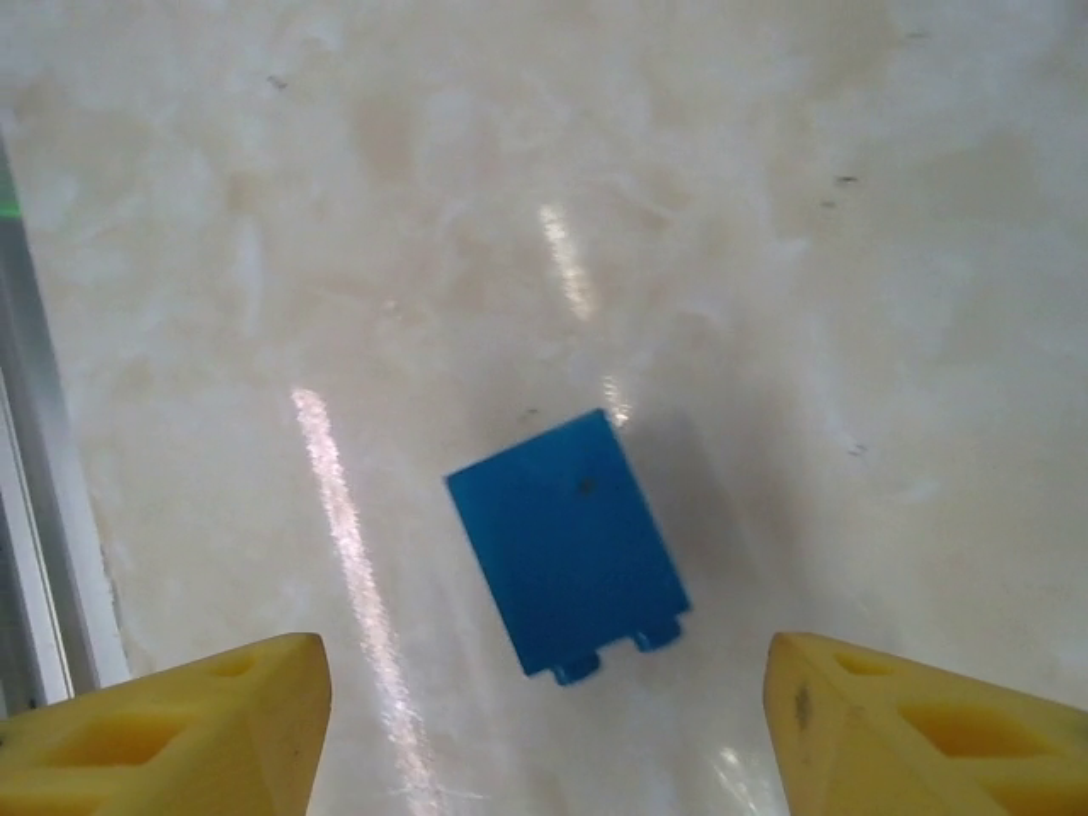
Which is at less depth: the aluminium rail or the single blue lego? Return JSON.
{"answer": "single blue lego"}
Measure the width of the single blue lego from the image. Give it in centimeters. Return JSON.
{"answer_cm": 3}
